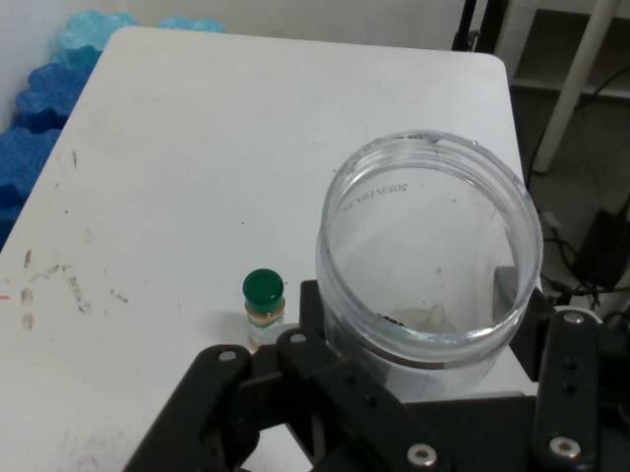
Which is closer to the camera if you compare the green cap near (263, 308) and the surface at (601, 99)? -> the green cap near (263, 308)
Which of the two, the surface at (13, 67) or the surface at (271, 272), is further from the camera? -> the surface at (13, 67)
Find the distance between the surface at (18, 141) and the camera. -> 83.9 centimetres
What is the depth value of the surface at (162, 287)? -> 64.0 centimetres
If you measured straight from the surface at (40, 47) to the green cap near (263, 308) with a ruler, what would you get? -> 70.3 centimetres
